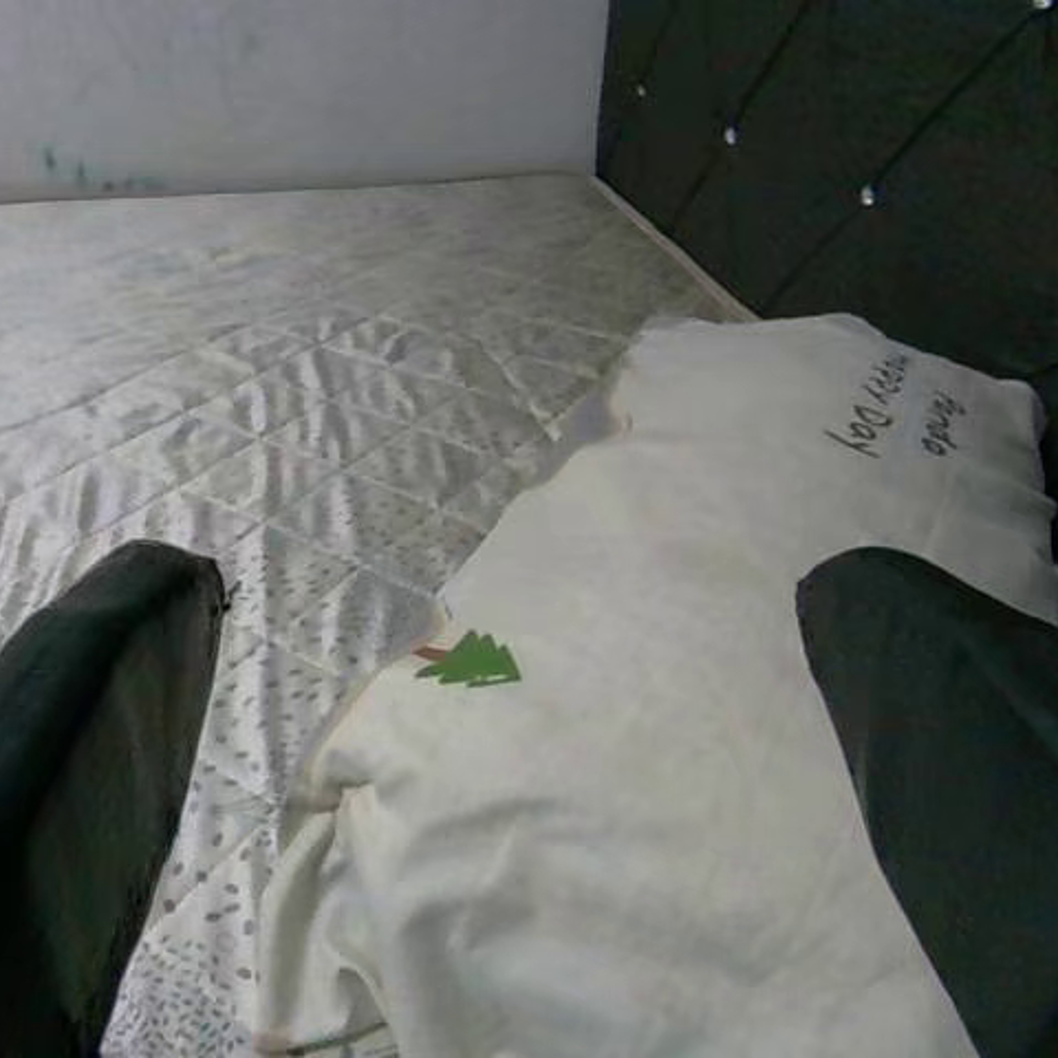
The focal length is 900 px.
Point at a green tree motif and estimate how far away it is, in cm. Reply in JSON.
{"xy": [472, 657], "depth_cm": 41.5}
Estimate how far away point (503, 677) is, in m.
0.400
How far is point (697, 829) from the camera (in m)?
0.344
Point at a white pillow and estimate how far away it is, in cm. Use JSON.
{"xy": [730, 704], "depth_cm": 37.5}
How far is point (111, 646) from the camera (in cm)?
7.3
